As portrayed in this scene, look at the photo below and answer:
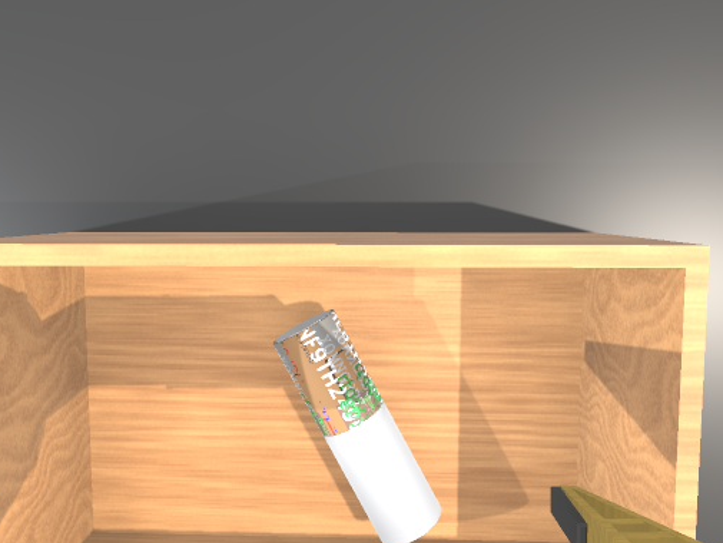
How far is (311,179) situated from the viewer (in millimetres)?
201

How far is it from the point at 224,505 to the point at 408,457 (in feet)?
0.21

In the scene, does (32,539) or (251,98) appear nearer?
(32,539)

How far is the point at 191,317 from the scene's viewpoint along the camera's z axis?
0.667 ft

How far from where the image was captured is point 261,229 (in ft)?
0.67

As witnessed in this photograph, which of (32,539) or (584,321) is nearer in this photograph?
(32,539)

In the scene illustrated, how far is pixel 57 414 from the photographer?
0.19 metres

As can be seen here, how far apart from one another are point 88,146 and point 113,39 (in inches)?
1.36

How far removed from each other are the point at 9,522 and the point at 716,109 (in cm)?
23.1

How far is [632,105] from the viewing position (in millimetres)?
197

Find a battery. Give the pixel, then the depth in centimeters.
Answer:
(358, 429), 18.5 centimeters

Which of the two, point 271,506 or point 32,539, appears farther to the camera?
point 271,506

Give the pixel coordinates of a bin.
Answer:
[221, 454]

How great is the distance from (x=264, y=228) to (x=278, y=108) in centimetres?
3.8

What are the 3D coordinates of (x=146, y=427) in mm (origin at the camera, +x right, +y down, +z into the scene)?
(-70, 51, 207)

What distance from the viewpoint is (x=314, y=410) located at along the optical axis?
0.19m

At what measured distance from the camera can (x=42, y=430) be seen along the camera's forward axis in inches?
6.98

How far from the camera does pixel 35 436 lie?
0.17 metres

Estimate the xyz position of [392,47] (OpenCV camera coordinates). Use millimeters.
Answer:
(10, -69, 197)
